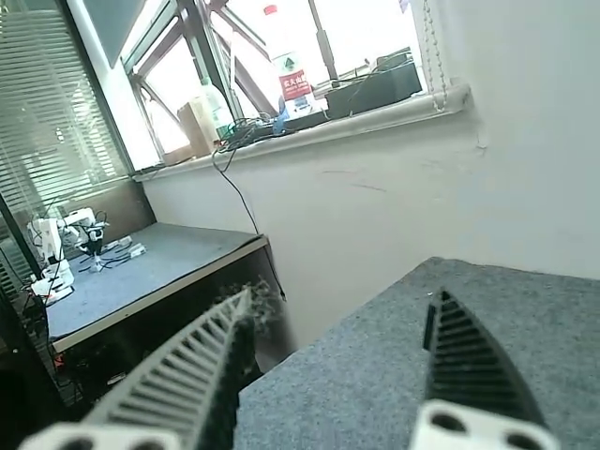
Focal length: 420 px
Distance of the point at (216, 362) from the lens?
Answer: It's roughly 9.3 centimeters from the lens.
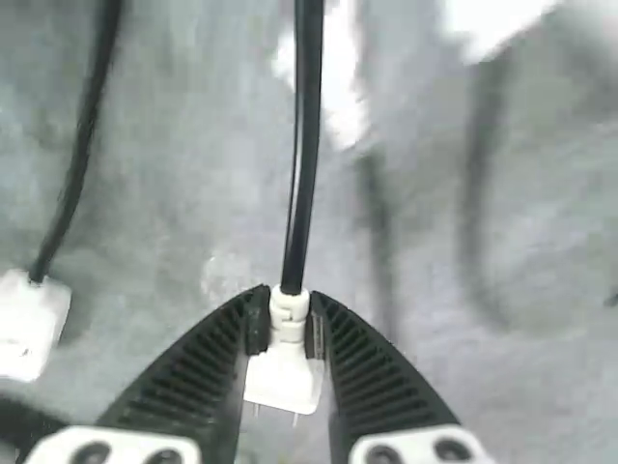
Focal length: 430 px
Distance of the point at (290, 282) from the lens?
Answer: It's roughly 12.1 centimeters from the lens.
